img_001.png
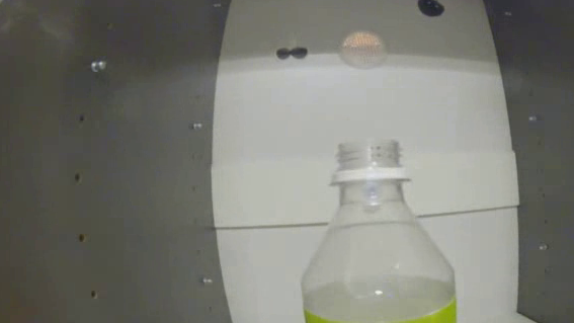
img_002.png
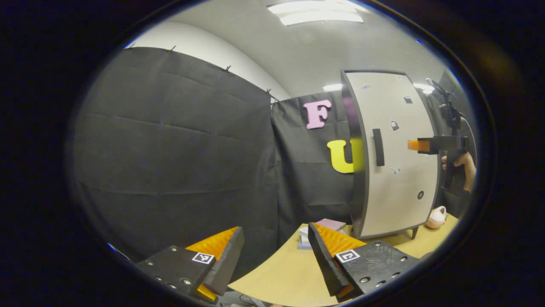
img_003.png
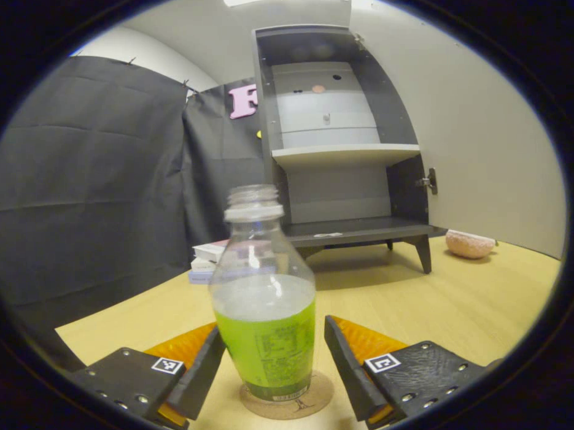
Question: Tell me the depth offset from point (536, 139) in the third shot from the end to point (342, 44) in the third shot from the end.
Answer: It's 10.2 cm farther away.

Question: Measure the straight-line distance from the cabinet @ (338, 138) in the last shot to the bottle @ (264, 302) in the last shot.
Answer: I get 74.3 cm.

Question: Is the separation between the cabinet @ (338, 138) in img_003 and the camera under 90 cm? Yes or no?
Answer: Yes

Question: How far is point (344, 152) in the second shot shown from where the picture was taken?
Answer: 113.1 cm from the camera.

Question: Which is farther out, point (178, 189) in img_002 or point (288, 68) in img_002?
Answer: Point (288, 68) in img_002 is more distant.

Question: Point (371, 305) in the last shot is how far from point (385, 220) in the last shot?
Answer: Approximately 32.6 cm.

